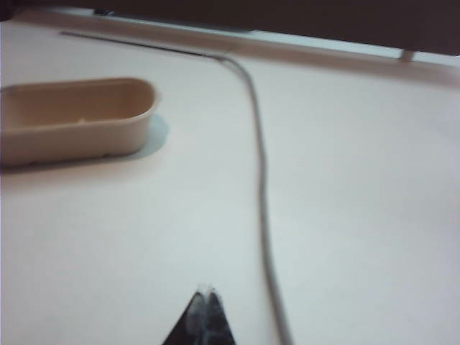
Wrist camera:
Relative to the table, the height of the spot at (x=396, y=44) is 31 millimeters.
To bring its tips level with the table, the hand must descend 119 millimeters.
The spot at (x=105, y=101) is 21 millimeters above the table.
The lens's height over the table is 207 millimeters.
